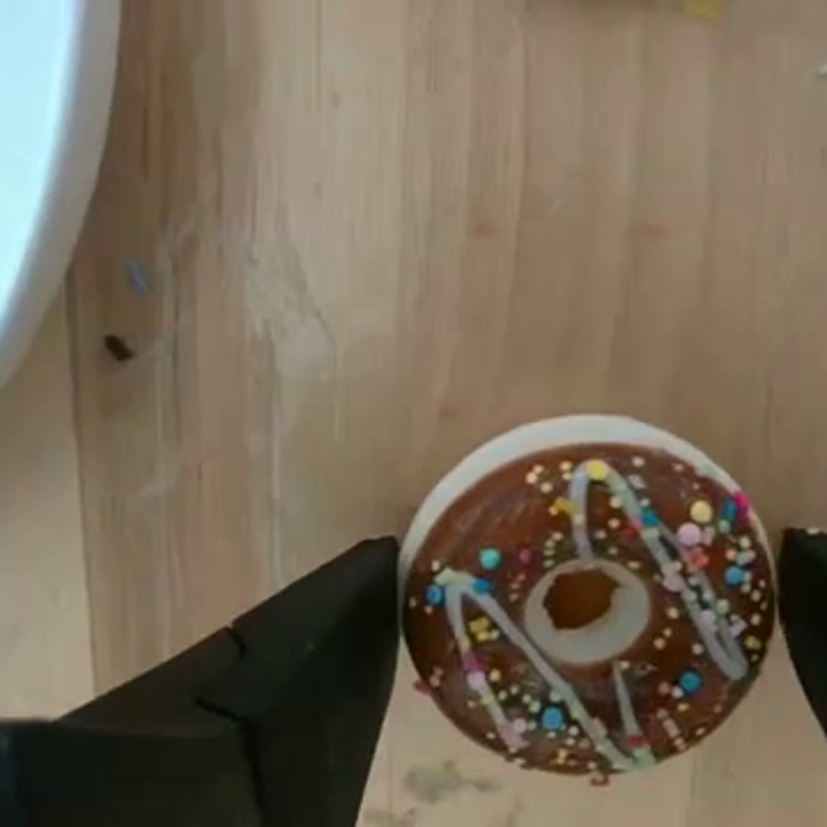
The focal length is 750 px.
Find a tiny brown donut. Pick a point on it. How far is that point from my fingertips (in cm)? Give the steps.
Where the fingertips would meet: pixel (585, 550), depth ≈ 11.0 cm
Tiny brown donut: pixel (591, 603), depth ≈ 9.9 cm
Forward = object depth - fingertip depth = 9.9 - 11.0 = -1.1 cm
Right of the fingertips ≈ 0.0 cm
Down from the fingertips ≈ 0.5 cm
Total distance = √(forward² + right² + down²) = √((-1.1)² + 0.0² + 0.5²) = 1.2 cm
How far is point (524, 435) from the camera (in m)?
0.098
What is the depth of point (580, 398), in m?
0.108
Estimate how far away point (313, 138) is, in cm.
10.0
